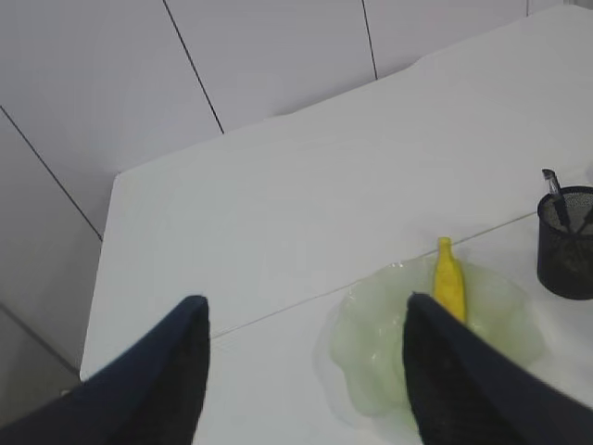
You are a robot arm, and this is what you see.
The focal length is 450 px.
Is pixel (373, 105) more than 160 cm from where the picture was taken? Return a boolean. false
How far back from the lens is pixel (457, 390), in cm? about 8.5 cm
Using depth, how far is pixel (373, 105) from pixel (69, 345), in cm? about 113.2 cm
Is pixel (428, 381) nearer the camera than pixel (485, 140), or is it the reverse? pixel (428, 381)
